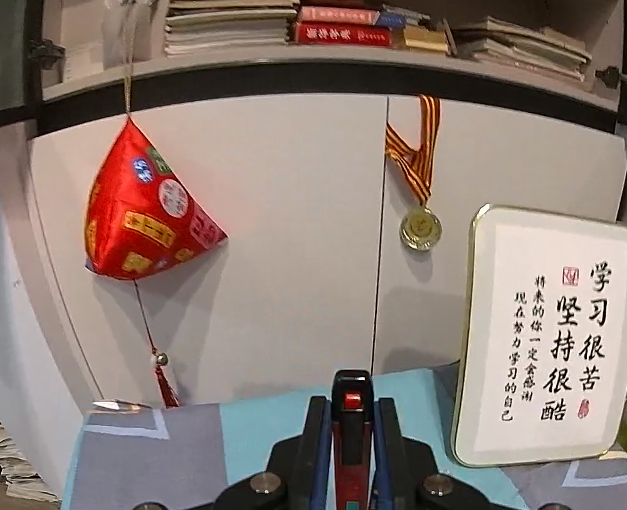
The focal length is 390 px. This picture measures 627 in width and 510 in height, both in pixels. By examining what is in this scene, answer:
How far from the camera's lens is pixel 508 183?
0.573 meters

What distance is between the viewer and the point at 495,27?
0.566 m

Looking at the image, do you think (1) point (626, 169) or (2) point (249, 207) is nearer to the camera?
(2) point (249, 207)

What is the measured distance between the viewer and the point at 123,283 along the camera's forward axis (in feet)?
1.767

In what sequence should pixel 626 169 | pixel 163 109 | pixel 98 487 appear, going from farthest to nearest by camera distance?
pixel 626 169 → pixel 163 109 → pixel 98 487

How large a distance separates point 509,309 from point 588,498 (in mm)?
208

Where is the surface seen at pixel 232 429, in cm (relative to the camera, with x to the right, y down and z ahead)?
(-8.6, 17.5, 35.9)

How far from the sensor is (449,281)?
0.631m

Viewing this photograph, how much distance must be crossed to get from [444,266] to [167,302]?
1.483 feet

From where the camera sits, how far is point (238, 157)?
19.67 inches

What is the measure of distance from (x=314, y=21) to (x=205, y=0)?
16.5cm

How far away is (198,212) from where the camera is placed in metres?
0.467

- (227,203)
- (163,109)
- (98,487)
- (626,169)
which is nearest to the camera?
(98,487)

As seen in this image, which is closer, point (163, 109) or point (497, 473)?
point (497, 473)

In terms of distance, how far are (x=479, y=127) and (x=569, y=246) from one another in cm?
30.4

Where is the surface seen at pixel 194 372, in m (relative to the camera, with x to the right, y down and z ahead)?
(-0.210, 0.196, 0.623)

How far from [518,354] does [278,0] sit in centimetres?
54.5

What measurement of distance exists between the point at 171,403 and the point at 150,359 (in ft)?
0.399

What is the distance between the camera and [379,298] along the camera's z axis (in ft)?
2.041

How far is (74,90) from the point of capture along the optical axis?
1.419 ft

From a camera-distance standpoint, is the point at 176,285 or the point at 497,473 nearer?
the point at 497,473

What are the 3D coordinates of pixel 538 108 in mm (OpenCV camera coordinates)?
(371, -268, 545)

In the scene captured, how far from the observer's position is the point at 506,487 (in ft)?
0.887
